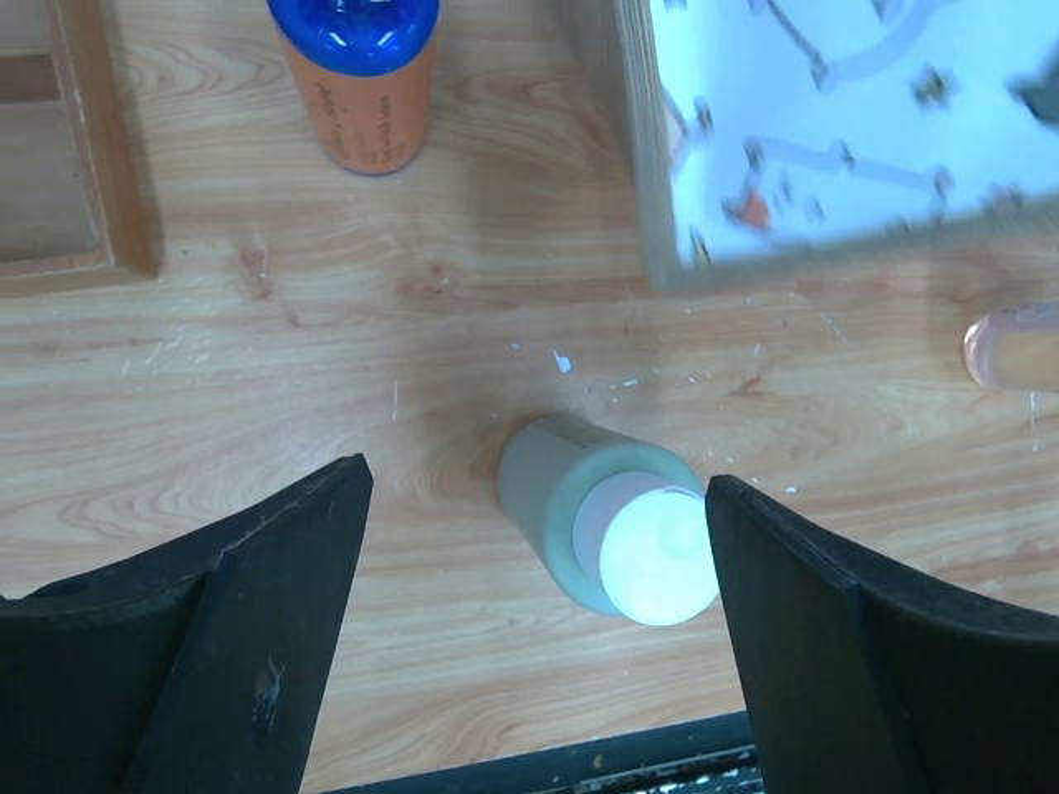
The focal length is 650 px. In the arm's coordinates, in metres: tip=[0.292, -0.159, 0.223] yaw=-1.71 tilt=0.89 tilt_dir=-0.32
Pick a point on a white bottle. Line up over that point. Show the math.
White bottle: at (608, 505)
Where the gripper would land: (458, 433)
Offset right in the image ~ 0.039 m
Offset up in the image ~ -0.016 m
Image right, in the arm's axes = (cos(yaw), sin(yaw)) = (cos(-1.71), sin(-1.71)) = (-0.139, -0.990)
Image up, in the arm's axes = (-sin(yaw), cos(yaw)) = (0.990, -0.139)
Move = offset right * image right + offset up * image up = 0.039 * (-0.139, -0.990) + (-0.016) * (0.990, -0.139) = (-0.021, -0.036) m
Target = tip + move = (0.292, -0.159) + (-0.021, -0.036) = (0.271, -0.195) m
Length of the move = sqrt((-0.021)**2 + (-0.036)**2) = 0.042 m
Already lined up (within 0.02 m)? 0.042 >= 0.02, so no
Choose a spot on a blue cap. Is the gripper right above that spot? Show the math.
Blue cap: at (351, 37)
Where the gripper would land: (458, 433)
Offset right in the image ~ -0.049 m
Offset up in the image ~ 0.132 m
Image right, in the arm's axes = (cos(yaw), sin(yaw)) = (cos(-1.71), sin(-1.71)) = (-0.139, -0.990)
Image up, in the arm's axes = (-sin(yaw), cos(yaw)) = (0.990, -0.139)
Move = offset right * image right + offset up * image up = -0.049 * (-0.139, -0.990) + 0.132 * (0.990, -0.139) = (0.137, 0.030) m
Target = tip + move = (0.292, -0.159) + (0.137, 0.030) = (0.429, -0.129) m
Length of the move = sqrt(0.137**2 + 0.030**2) = 0.140 m
Lined up (within 0.02 m)? 0.140 >= 0.02, so no
